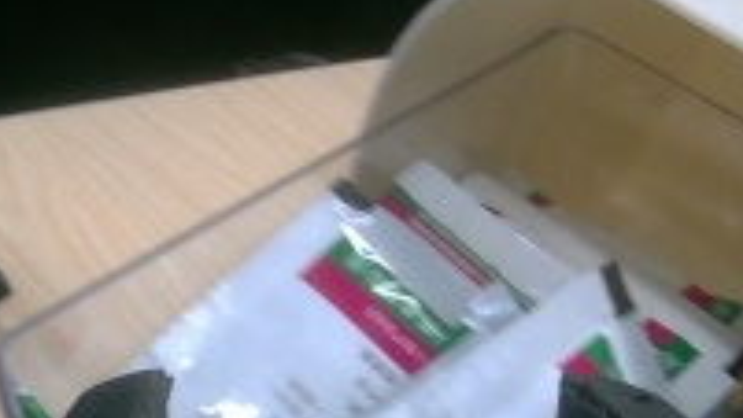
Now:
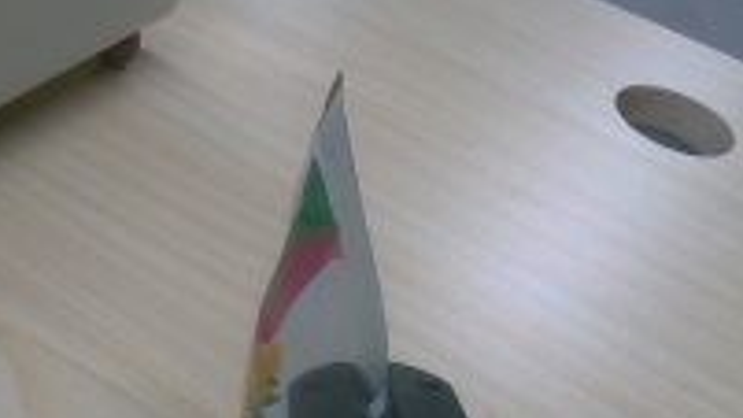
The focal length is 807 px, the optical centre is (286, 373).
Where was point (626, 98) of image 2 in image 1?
out of view
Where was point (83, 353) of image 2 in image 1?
out of view
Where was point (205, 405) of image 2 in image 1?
out of view
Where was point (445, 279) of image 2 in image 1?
out of view
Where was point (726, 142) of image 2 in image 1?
out of view
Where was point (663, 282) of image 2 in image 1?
out of view
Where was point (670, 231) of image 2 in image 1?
out of view
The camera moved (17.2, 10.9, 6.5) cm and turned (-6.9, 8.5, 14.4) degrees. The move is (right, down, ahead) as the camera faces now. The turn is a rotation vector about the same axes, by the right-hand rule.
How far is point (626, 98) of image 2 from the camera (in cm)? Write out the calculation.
Same point in image 1: out of view, so can't triangulate
Depth ≈ 33.4 cm
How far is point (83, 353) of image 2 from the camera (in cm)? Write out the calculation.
Same point in image 1: out of view, so can't triangulate
Depth ≈ 19.6 cm
